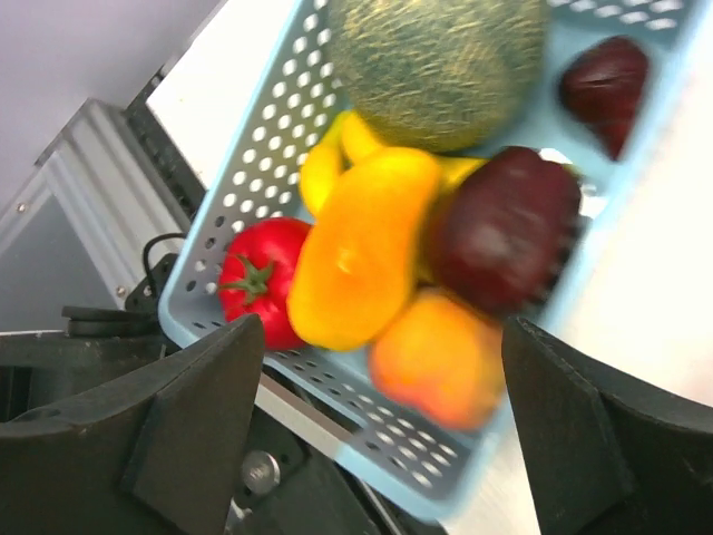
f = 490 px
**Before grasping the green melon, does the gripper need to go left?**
No.

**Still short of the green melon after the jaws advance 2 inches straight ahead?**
Yes.

